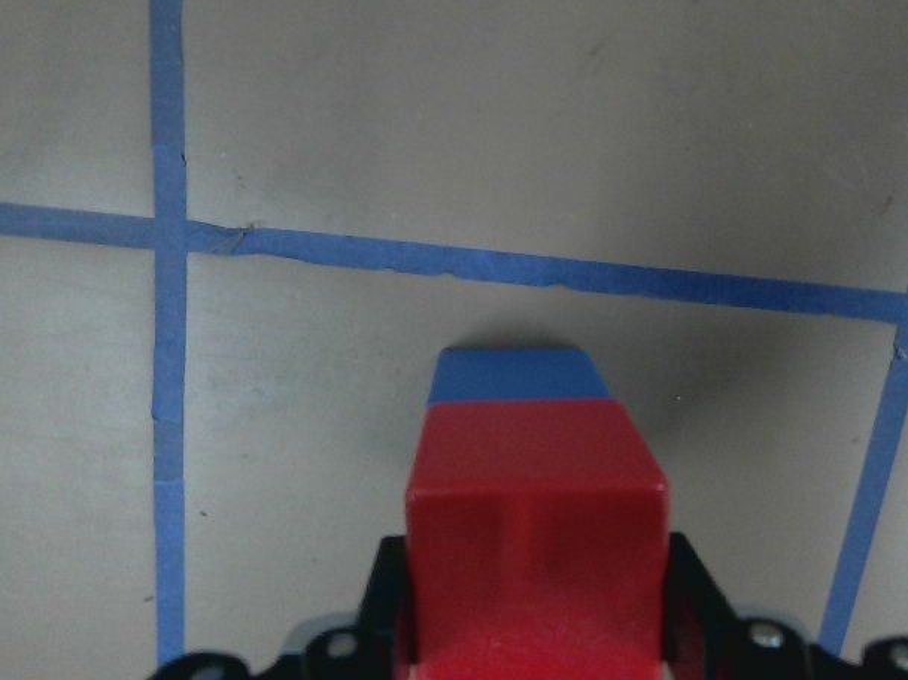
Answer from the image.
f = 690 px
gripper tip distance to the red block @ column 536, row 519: 0.034 metres
